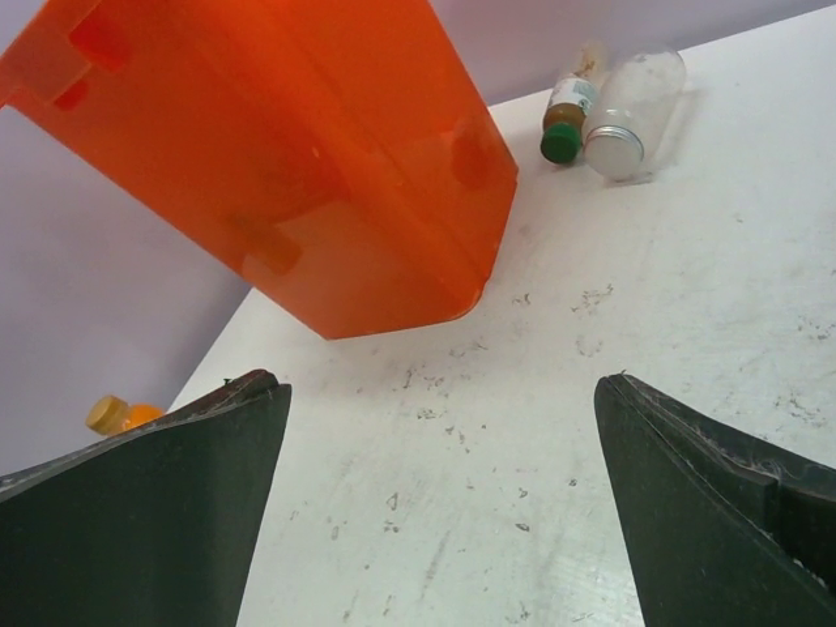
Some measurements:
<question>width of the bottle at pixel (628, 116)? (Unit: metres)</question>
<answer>0.066 metres</answer>
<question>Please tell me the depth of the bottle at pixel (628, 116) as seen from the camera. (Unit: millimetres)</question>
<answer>507 millimetres</answer>
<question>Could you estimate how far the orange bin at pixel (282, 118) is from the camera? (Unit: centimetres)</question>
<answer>39.3 centimetres</answer>
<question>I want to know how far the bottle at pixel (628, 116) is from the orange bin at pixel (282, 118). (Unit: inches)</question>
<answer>11.9 inches</answer>
